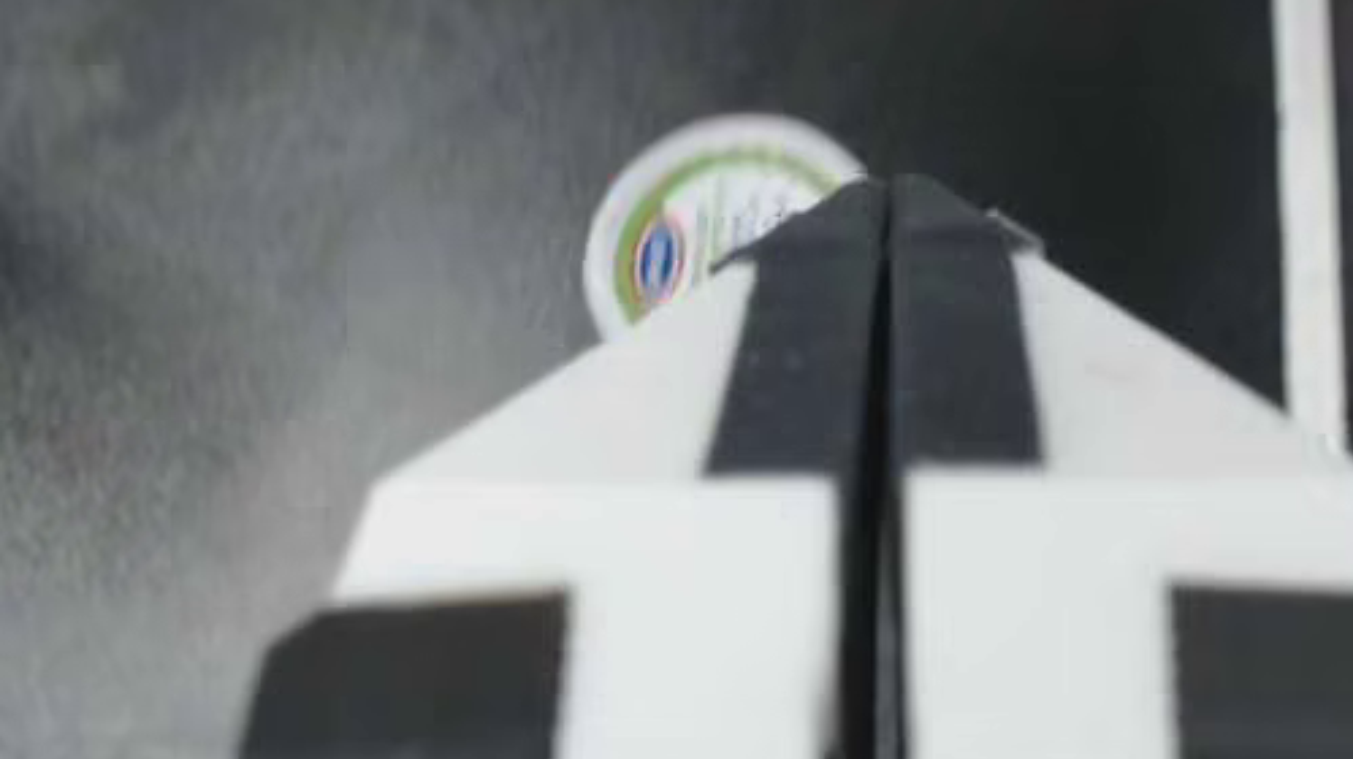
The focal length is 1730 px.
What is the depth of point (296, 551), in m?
0.309
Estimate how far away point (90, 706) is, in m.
0.299
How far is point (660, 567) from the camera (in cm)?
6.7
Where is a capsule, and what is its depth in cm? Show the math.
Pixel: (692, 220)
Edges: (585, 275), (810, 124)
Apparent size = √((810 - 585)² + (275 - 124)²) = 271 px
Actual size ≈ 4.6 cm
Distance = focal length × actual size / apparent size = 1730 × 4.6 / 271 = 29.4 cm
